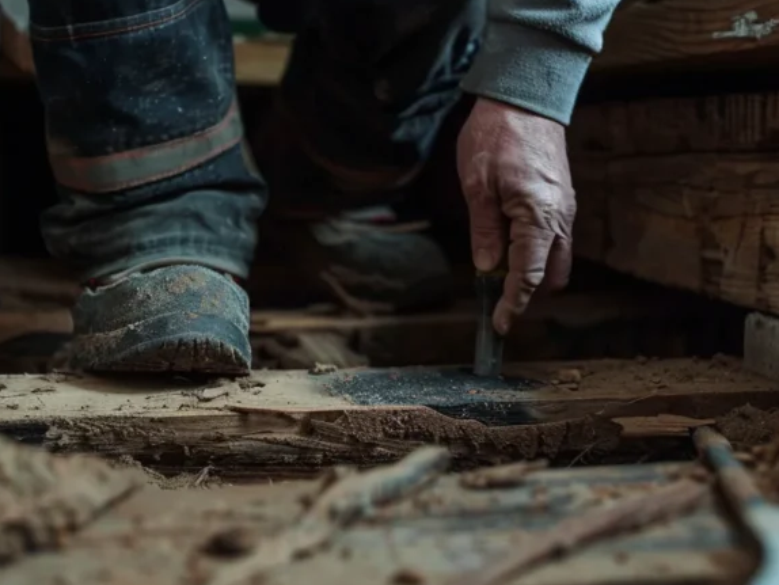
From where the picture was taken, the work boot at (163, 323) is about 83 centimetres away.
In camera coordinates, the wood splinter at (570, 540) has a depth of 58 centimetres.
